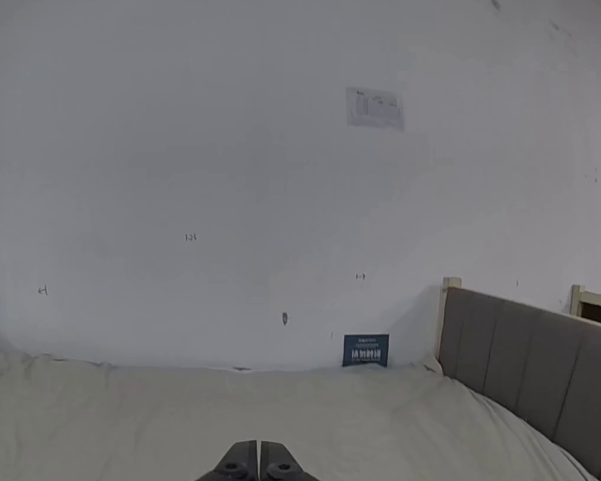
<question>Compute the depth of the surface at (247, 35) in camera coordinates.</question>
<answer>47 inches</answer>
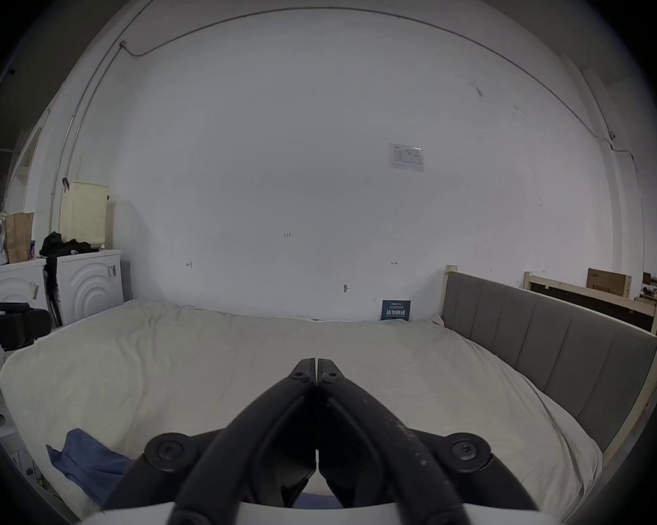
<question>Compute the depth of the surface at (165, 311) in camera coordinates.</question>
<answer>37 inches</answer>
